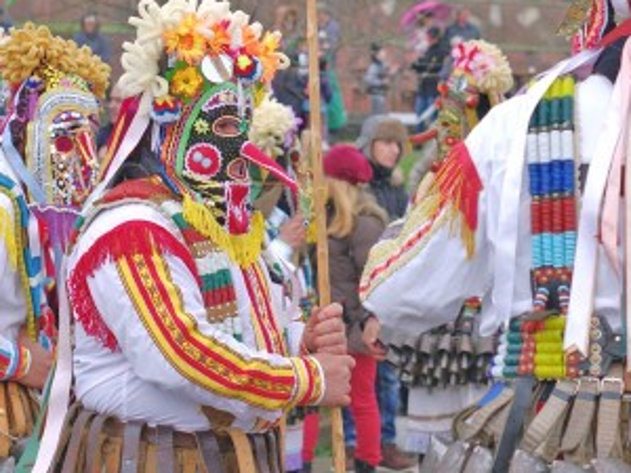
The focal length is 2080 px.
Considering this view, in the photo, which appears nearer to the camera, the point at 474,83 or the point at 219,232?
the point at 219,232

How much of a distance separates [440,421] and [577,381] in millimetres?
4672

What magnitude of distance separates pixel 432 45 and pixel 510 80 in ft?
46.4

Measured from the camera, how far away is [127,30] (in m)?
22.1

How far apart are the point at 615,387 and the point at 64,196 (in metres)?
2.58

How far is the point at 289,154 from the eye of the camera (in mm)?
10093

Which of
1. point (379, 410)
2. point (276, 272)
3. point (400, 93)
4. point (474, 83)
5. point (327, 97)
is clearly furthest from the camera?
point (400, 93)

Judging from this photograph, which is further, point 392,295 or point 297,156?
point 297,156

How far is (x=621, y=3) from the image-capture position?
5329 millimetres

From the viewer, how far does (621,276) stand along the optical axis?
16.8ft

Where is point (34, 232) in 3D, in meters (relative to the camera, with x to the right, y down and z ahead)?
(-0.94, -0.01, 6.94)

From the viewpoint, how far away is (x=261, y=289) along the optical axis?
19.7ft

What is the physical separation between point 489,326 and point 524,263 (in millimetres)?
237

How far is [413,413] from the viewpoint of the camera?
9820 millimetres

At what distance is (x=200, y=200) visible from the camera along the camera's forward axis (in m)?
5.81

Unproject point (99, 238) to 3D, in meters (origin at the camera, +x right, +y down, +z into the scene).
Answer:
(-0.59, 0.01, 5.65)

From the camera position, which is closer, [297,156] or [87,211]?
[87,211]

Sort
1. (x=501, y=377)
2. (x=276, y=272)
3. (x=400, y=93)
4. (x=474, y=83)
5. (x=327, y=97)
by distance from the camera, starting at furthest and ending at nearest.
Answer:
(x=400, y=93) → (x=327, y=97) → (x=474, y=83) → (x=276, y=272) → (x=501, y=377)

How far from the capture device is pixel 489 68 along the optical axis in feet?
31.4

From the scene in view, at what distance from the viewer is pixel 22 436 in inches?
273

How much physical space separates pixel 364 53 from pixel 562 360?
797 inches

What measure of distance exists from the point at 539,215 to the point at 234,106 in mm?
1050

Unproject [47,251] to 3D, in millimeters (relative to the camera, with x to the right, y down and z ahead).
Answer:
(-897, 49, 6965)
